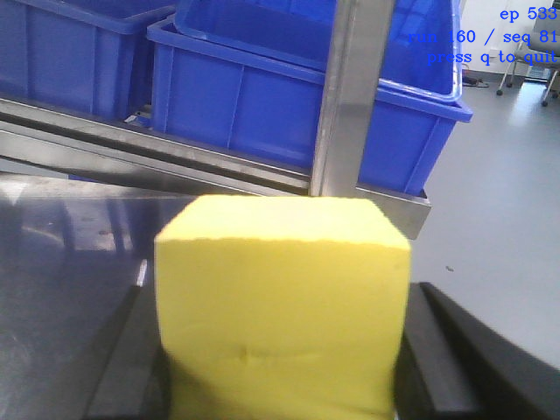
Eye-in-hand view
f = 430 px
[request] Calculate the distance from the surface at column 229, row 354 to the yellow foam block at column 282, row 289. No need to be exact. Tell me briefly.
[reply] Estimated: 2 cm.
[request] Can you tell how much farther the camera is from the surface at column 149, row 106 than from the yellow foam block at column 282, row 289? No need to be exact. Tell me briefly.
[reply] 64 cm more distance.
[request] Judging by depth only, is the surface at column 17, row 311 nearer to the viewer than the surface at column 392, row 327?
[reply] no
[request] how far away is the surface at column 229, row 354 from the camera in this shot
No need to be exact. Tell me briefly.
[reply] 9 cm.
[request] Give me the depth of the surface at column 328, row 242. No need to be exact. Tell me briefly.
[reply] 8 cm from the camera.
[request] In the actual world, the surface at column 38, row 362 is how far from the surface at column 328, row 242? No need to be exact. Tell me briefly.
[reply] I'd say 36 cm.
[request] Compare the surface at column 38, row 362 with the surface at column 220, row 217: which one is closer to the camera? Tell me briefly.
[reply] The surface at column 220, row 217 is the nearer one.
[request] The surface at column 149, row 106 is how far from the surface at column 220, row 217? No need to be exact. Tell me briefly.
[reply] My estimate is 69 cm.
